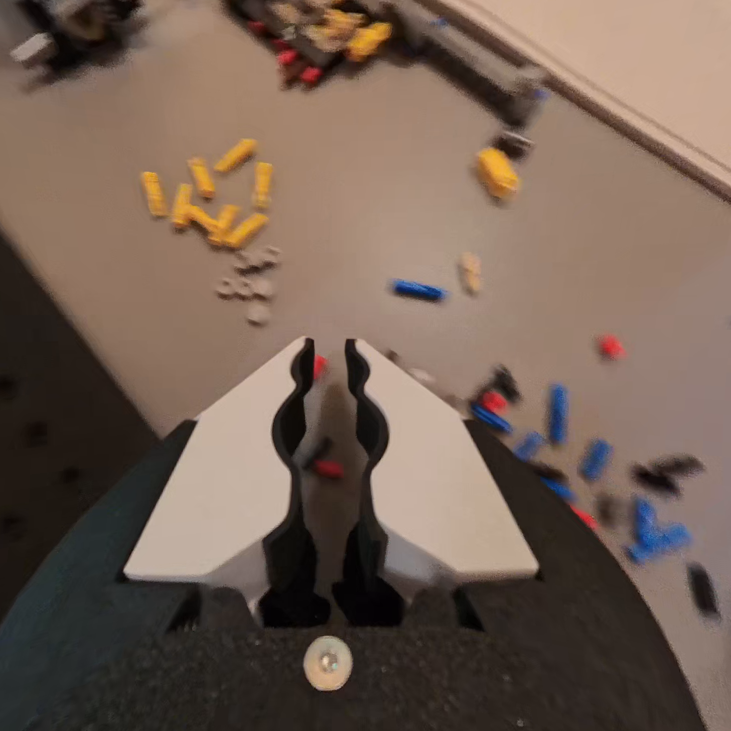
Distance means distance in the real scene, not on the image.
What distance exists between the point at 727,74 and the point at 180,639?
32.1 cm

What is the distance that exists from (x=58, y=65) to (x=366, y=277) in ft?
0.607

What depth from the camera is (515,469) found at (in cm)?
8.4

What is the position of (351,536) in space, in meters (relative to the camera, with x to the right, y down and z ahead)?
(-0.006, 0.067, 0.155)

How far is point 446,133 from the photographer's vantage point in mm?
205

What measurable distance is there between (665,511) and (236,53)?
0.938ft

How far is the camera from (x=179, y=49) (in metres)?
0.204

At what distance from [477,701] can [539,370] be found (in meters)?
0.151

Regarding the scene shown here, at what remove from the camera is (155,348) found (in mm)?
166

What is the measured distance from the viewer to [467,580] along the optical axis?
6.3 centimetres

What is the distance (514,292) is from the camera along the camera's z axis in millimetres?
187

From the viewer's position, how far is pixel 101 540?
64 millimetres

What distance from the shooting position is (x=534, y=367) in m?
0.179

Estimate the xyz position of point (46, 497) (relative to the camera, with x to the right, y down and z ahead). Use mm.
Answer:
(-109, 46, 128)

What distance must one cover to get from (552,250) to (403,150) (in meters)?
0.084

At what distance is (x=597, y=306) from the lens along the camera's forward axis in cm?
18.9

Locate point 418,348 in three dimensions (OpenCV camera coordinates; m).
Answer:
(0.022, -0.006, 0.177)
